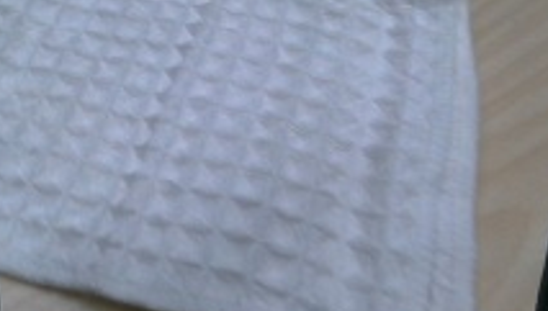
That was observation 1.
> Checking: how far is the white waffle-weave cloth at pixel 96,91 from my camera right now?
18.9 cm
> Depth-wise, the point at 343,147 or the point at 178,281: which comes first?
The point at 178,281
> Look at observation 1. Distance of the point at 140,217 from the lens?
15.8 cm
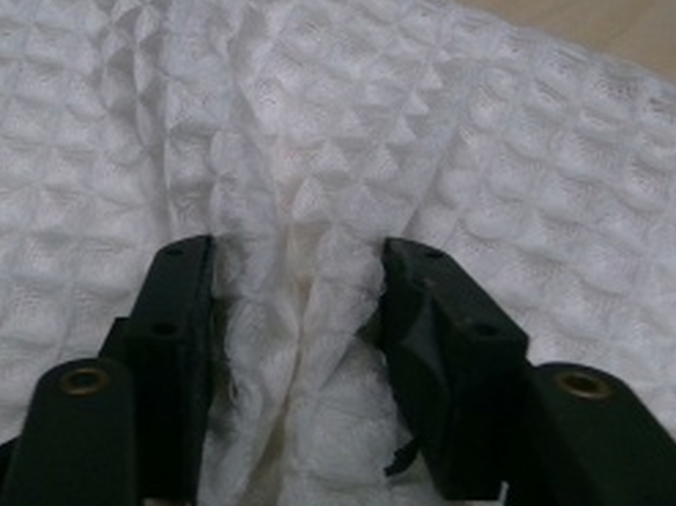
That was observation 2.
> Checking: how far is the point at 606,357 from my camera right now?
10.0 cm
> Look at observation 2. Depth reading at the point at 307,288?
9.6 cm
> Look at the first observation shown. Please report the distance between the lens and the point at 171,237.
15.4 cm
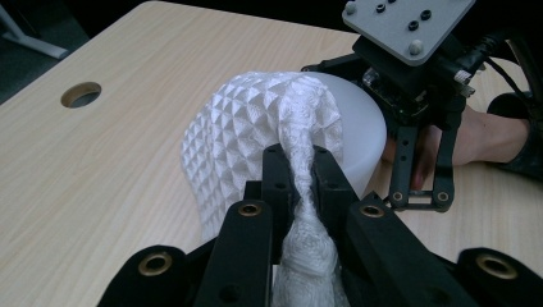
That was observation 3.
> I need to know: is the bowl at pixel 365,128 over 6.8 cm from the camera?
Yes
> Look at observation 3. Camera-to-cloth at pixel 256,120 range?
12.0 cm
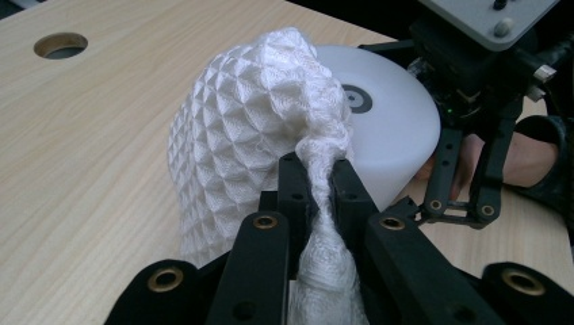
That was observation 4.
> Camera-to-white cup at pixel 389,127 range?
12.2 cm
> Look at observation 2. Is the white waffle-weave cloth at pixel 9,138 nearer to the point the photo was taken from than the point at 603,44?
Yes
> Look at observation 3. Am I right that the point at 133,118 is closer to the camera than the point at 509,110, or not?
No
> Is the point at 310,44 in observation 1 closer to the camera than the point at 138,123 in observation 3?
Yes
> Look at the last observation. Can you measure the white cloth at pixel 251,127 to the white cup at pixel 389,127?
5.8 cm
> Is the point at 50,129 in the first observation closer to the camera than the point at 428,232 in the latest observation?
Yes
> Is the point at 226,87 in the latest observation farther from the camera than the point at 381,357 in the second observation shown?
Yes
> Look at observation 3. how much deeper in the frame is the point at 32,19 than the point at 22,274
163.1 cm
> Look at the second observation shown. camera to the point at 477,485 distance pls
7.8 cm
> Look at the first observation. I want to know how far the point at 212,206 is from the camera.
16.3 cm
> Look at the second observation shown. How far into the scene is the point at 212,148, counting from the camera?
10.3 cm
